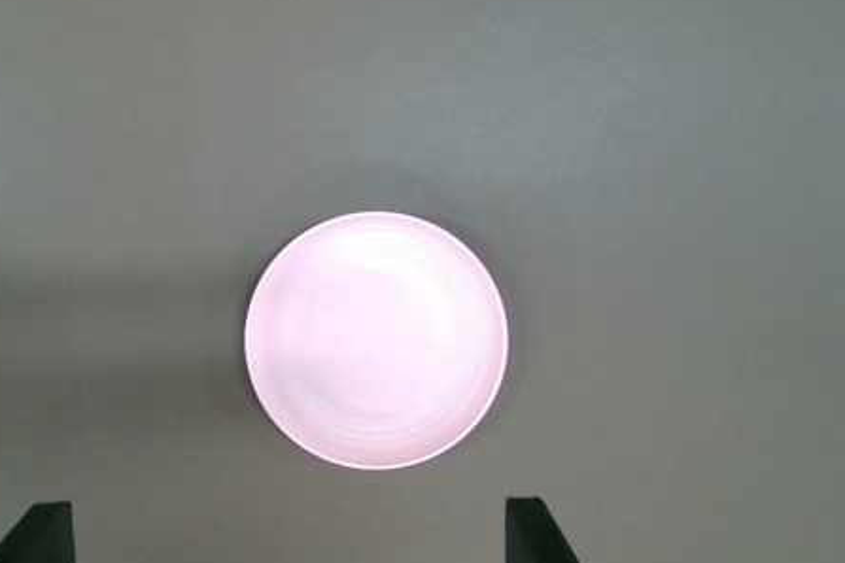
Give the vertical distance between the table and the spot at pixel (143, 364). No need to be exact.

Approx. 0 cm.

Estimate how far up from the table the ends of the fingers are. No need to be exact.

Approx. 41 cm.

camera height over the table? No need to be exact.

Approx. 56 cm.

